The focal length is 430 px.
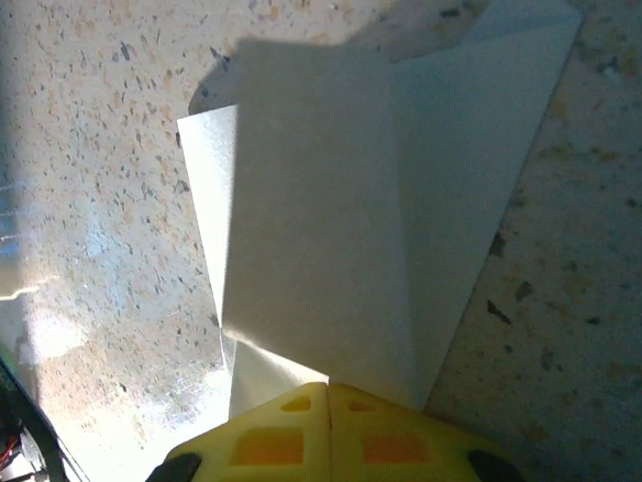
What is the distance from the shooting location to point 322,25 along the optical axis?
0.230 feet

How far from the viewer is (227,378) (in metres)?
0.121

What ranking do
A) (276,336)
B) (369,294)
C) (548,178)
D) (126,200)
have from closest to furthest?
(548,178)
(369,294)
(276,336)
(126,200)

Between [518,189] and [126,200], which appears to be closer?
[518,189]

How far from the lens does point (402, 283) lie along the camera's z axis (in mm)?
72

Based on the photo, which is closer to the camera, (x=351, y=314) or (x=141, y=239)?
(x=351, y=314)

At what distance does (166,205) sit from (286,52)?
0.060m

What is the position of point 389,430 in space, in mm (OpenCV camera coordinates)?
(11, 31, 71)

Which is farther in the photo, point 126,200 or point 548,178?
point 126,200

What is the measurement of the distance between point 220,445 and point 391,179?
49 mm

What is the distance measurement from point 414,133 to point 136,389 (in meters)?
0.159

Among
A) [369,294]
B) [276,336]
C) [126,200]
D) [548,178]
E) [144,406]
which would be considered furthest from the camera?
[144,406]

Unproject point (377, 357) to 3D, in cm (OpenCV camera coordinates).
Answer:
(1.1, 2.2, 8.0)

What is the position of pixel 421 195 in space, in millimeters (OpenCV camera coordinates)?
(15, -7, 65)

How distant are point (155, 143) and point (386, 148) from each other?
0.237 ft

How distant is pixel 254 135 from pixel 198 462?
59 mm

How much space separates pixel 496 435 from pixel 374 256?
0.035m

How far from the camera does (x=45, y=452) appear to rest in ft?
1.063

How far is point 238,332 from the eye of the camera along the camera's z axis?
10.9 cm

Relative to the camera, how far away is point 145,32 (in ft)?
0.342

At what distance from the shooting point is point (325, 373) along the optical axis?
90 mm

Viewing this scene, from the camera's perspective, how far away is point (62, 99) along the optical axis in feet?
0.487

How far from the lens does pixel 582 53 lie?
0.157 feet
